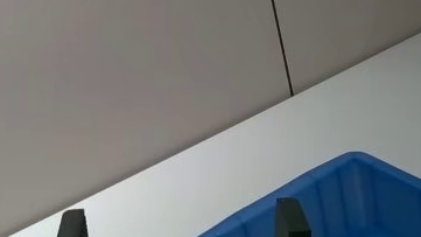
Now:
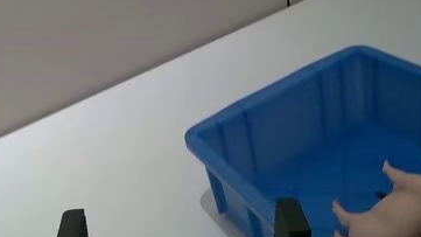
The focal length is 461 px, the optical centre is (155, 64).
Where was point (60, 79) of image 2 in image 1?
[67, 176]
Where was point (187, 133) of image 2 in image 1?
out of view
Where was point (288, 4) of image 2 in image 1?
[291, 93]
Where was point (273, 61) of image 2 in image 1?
[277, 156]
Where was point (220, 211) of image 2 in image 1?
out of view
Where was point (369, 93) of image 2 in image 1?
[369, 199]
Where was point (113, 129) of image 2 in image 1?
[118, 229]
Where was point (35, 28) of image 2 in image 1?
[43, 128]
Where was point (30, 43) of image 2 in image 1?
[38, 142]
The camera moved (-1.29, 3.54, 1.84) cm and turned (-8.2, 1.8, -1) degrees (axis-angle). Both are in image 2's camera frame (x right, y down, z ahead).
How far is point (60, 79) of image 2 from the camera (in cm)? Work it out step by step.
Match in image 1: (67, 176)
Lens distortion: small
Without the rotation = (67, 176) rotated by (8.2, -1.8, 1) degrees = (53, 107)
Disparity in y = 107 - 79 = 28 px
Pixels from centre = 107 - 64 = 43 px
Depth = (focal length * move down - pixels from centre * move ahead) / disparity = (461 * 3.54 - 43 * 1.84) / 28 = (1631.94 - 79.12) / 28 = 1552.82 / 28 = 55.5 cm
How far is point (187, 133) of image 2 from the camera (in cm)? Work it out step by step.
Match in image 1: out of view, so can't triangulate
Estimated depth ~ 32.7 cm
